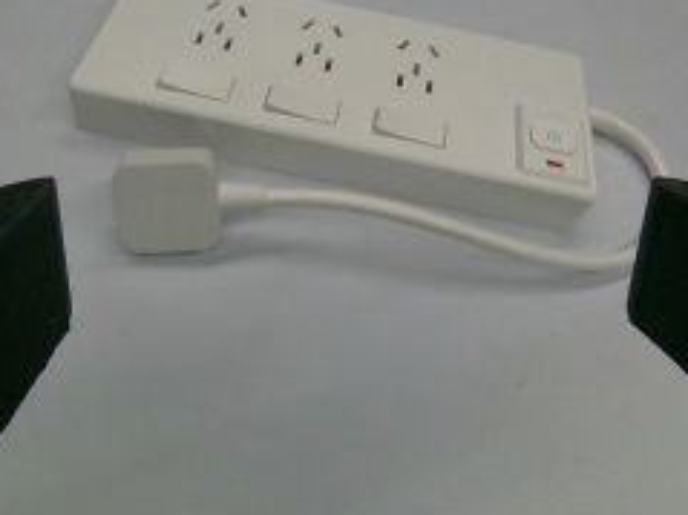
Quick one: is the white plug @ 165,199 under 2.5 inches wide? yes
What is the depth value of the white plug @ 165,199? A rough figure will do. approx. 0.22 metres
